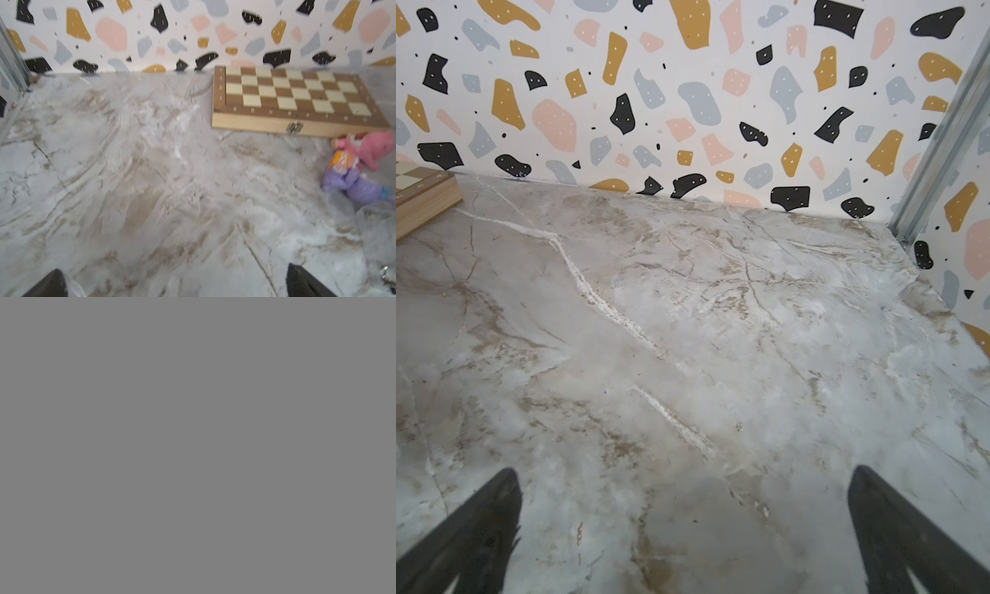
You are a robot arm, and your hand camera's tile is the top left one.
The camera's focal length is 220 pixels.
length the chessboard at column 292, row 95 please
roughly 238 millimeters

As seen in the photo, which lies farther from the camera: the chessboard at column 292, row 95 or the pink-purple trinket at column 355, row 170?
the chessboard

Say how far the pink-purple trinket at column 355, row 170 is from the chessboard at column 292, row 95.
roughly 134 millimeters

